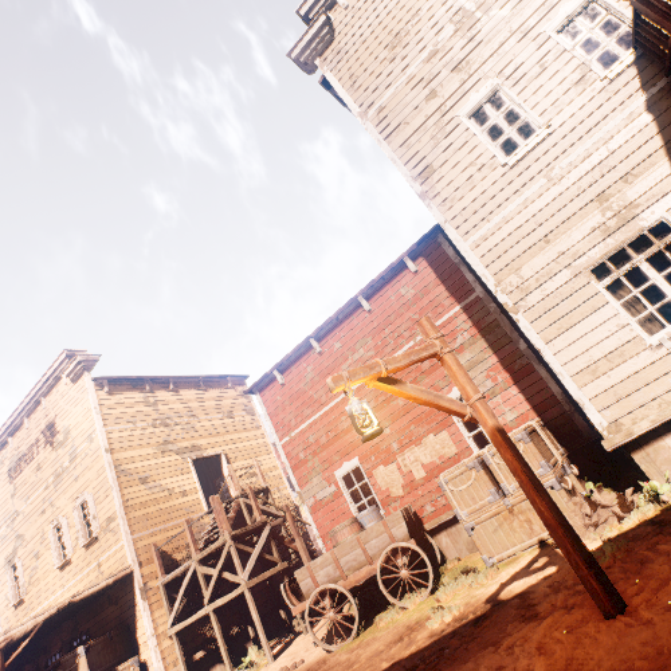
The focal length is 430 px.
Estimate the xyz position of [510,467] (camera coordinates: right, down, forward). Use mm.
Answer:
(1875, 1390, 4606)

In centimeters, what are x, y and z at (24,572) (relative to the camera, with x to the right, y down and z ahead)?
(-1257, 953, 1876)

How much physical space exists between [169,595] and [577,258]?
51.1ft

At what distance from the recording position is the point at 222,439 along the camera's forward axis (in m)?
20.3

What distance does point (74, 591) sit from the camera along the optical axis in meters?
16.5

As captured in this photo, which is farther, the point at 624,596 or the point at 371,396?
the point at 371,396

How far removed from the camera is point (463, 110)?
320 inches

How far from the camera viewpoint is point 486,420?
4742 millimetres

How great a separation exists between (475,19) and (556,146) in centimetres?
338

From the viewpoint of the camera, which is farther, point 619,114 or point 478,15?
point 478,15

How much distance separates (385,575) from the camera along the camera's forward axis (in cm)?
993

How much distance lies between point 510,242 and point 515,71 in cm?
329

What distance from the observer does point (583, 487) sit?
857cm

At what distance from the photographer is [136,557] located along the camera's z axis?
14.9 m

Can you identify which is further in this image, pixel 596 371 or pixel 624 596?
pixel 596 371

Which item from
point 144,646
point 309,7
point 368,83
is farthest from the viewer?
point 144,646

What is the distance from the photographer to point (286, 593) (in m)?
10.1

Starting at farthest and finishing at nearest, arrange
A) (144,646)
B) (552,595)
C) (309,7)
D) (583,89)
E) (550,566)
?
(144,646) → (309,7) → (583,89) → (550,566) → (552,595)

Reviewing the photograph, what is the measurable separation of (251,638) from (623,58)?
19.1 m

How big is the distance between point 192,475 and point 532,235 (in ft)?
52.5

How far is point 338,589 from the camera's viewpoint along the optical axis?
9.45 meters

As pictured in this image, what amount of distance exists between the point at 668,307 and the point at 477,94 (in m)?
12.8

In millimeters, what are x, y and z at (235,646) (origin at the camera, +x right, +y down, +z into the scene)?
(-3357, 10520, 15612)
